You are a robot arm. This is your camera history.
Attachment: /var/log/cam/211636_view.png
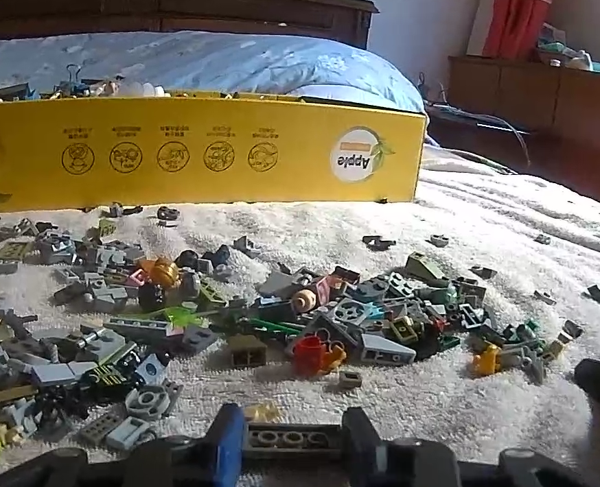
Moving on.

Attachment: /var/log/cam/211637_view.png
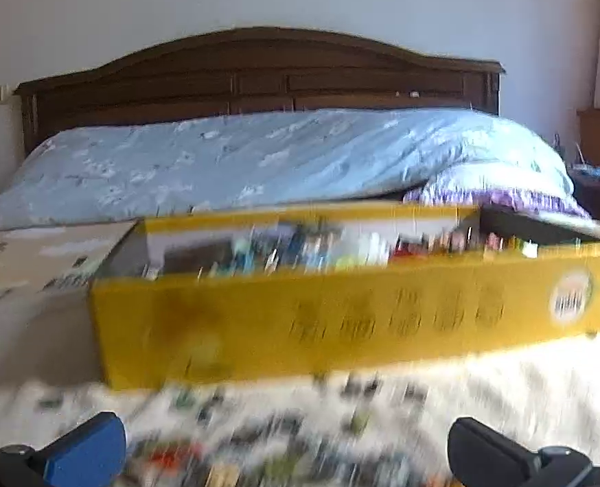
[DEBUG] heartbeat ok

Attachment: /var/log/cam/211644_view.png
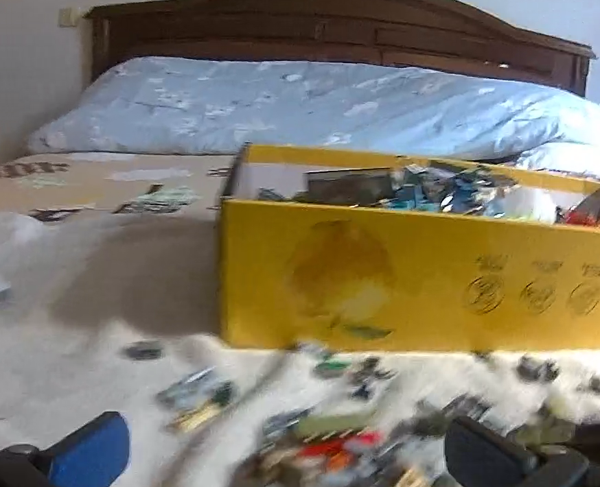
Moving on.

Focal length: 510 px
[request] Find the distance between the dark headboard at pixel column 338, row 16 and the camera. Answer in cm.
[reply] 191.3cm
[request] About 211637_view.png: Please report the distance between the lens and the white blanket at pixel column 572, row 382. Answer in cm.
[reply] 36.6cm
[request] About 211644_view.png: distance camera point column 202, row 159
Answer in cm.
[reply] 129.2cm
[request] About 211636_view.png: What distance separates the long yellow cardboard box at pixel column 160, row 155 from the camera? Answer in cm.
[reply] 42.0cm
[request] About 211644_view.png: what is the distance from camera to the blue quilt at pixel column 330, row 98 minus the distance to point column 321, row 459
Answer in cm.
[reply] 135.7cm
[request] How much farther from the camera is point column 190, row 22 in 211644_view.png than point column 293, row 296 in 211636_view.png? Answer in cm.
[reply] 167.2cm
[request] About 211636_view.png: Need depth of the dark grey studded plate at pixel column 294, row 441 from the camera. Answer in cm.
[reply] 14.5cm
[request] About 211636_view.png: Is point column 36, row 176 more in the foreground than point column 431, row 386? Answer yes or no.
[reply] No
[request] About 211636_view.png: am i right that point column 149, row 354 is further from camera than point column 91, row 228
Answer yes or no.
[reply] No
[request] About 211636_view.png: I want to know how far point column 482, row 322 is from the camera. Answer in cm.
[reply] 26.1cm
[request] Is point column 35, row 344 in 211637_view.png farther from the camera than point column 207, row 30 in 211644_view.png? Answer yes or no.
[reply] No
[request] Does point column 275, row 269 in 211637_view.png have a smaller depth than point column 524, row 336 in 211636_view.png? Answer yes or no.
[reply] No
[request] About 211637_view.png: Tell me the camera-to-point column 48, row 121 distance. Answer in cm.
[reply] 203.1cm
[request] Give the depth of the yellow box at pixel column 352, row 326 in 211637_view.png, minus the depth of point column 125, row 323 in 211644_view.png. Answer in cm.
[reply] 8.4cm
